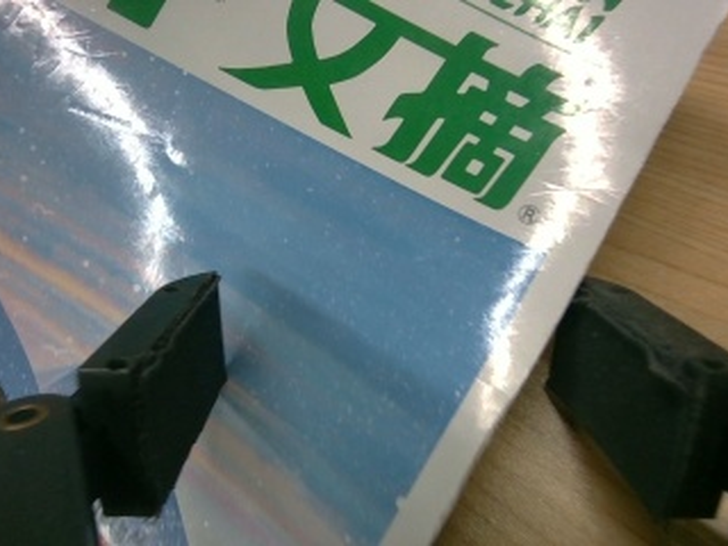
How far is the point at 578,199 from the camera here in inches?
3.60

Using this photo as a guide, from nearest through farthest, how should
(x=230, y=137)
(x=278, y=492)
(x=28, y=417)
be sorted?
(x=28, y=417), (x=278, y=492), (x=230, y=137)

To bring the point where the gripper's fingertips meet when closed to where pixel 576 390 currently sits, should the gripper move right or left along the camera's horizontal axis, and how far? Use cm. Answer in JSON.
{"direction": "right", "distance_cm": 3.1}

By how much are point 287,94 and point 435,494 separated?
0.276 ft

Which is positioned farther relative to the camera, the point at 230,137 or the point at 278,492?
the point at 230,137

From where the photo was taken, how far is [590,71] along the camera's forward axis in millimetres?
96

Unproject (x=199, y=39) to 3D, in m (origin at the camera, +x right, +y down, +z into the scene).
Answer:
(-0.040, -0.056, 0.117)

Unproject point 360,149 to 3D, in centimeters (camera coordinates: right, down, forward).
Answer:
(-0.1, -2.5, 10.0)

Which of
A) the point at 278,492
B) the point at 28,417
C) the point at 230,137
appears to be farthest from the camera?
the point at 230,137

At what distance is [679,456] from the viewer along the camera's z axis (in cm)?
6.5

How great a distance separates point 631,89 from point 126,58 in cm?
11.5

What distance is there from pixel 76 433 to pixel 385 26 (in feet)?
0.310

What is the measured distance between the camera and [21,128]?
12.1 centimetres

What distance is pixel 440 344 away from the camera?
0.087 metres

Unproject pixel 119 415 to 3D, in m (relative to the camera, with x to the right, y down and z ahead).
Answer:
(-0.032, 0.019, 0.064)

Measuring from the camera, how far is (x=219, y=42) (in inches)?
4.55

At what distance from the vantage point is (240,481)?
8.8 centimetres

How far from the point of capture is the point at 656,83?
9.3 cm

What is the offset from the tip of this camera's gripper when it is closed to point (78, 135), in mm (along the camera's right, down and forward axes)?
(-74, -40, 5)

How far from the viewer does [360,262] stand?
0.309 ft

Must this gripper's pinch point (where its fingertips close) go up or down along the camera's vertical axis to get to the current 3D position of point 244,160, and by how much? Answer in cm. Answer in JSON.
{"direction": "up", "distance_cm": 3.0}

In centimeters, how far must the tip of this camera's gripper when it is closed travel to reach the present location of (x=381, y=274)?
2.1

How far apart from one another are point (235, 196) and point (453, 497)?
0.233 ft

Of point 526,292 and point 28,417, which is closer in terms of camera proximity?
point 28,417

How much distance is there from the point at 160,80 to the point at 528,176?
0.088 meters

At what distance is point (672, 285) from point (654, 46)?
50 mm
